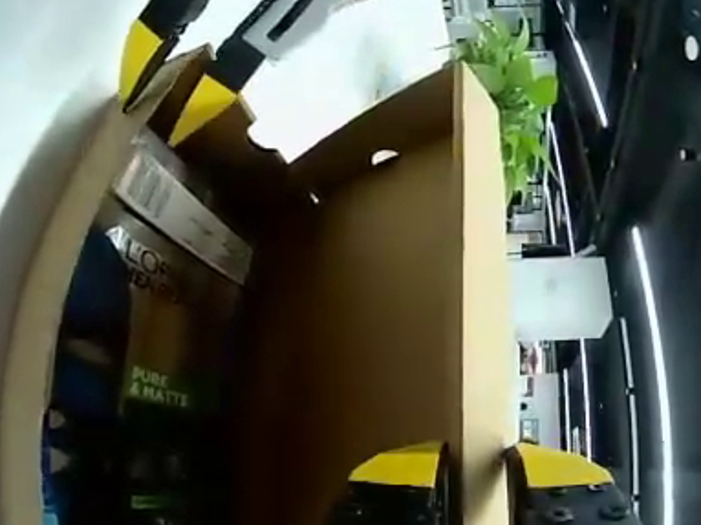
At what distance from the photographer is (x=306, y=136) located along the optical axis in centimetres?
46.3

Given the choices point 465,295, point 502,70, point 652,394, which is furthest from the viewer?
point 652,394

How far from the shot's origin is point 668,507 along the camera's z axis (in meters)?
2.159

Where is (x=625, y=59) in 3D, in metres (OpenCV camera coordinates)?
(3.024, -2.499, 3.215)

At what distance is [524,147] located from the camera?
607 mm

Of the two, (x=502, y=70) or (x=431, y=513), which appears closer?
(x=431, y=513)

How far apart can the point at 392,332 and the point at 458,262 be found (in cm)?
6.2

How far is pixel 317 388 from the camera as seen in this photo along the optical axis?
0.199 metres

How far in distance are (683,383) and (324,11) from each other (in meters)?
3.841

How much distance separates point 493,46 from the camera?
1.888 ft

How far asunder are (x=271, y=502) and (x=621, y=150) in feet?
15.777

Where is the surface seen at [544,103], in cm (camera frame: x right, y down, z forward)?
(31.6, -28.0, 55.9)

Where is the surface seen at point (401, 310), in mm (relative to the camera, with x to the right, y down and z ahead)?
(24, 22, 180)

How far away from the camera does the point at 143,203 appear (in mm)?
177

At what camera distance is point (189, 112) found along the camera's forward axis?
0.561ft

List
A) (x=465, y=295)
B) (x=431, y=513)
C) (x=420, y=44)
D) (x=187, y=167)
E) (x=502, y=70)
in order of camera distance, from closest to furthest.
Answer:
(x=431, y=513) < (x=465, y=295) < (x=187, y=167) < (x=502, y=70) < (x=420, y=44)

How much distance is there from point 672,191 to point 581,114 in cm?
258.0

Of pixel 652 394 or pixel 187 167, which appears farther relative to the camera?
pixel 652 394

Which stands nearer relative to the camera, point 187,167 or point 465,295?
point 465,295

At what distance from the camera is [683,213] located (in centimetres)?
245.5

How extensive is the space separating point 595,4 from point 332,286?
5.825 metres

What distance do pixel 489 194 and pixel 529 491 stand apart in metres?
0.118

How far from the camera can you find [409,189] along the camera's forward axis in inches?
8.34
